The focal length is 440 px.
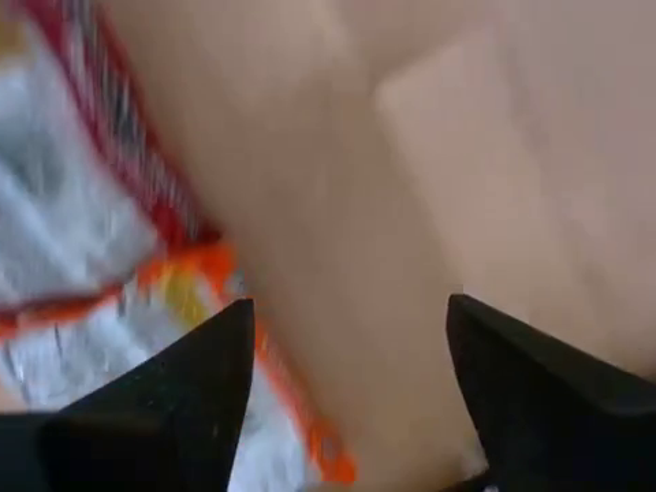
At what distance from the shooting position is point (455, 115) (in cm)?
16.6

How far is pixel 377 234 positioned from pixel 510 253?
0.054 meters

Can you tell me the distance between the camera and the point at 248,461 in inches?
7.60

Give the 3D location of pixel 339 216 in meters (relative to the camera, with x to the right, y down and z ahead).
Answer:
(0.004, -0.012, 0.179)

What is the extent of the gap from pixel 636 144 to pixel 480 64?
0.066 meters

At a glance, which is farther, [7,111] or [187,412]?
[7,111]

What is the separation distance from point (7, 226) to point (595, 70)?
0.668 feet

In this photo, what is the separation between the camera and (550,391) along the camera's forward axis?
69mm

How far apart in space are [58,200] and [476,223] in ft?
0.487

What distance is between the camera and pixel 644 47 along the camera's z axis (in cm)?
15.9

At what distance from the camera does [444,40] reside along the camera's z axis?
15.8 centimetres

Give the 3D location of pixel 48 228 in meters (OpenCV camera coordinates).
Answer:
(-0.086, -0.005, 0.133)

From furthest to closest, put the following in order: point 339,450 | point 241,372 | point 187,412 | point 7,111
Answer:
1. point 339,450
2. point 7,111
3. point 241,372
4. point 187,412

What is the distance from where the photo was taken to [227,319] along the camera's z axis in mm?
91

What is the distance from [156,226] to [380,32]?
0.335 ft

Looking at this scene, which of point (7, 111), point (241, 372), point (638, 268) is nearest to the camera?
point (241, 372)

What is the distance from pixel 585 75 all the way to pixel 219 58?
13.2cm

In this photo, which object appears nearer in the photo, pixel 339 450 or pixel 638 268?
pixel 638 268

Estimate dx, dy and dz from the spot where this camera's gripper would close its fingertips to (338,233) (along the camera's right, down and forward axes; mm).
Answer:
(-2, -24, 72)

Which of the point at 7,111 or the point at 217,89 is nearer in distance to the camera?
the point at 7,111

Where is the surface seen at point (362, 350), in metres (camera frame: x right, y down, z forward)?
(0.015, 0.046, 0.199)

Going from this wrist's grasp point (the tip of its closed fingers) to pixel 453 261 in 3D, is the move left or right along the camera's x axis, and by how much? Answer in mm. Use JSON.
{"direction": "right", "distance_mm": 45}

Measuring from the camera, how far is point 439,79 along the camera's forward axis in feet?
0.532

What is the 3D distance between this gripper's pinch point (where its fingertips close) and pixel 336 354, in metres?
0.095

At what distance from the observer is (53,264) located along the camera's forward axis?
0.458 feet

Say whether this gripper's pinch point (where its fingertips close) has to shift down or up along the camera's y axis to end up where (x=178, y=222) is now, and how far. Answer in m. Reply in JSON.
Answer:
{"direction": "up", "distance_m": 0.027}

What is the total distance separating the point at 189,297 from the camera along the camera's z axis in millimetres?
149
